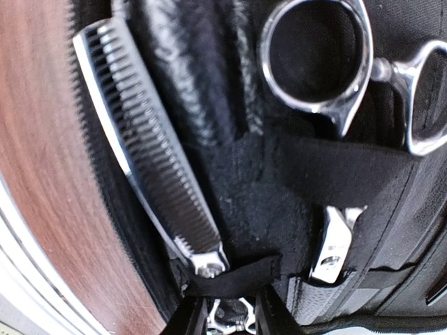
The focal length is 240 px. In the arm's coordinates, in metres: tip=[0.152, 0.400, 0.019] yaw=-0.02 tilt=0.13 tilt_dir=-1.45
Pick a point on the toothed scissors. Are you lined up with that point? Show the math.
Toothed scissors: pixel (150, 157)
Spot straight below the gripper: (230, 292)
Offset right in the picture ≈ -0.015 m
Offset up in the picture ≈ 0.072 m
Picture right, in the arm's axes = (cos(yaw), sin(yaw)) = (cos(-0.02), sin(-0.02)) = (1.000, -0.020)
Picture up, in the arm's axes = (-sin(yaw), cos(yaw)) = (0.020, 1.000)
Move = offset right * picture right + offset up * picture up = -0.015 * (1.000, -0.020) + 0.072 * (0.020, 1.000) = (-0.014, 0.072) m
Target = tip + move = (0.152, 0.400) + (-0.014, 0.072) = (0.138, 0.472) m
Distance to move = sqrt((-0.014)^2 + 0.072^2) = 0.073 m
Lined up (within 0.02 m)? 0.073 >= 0.02, so no
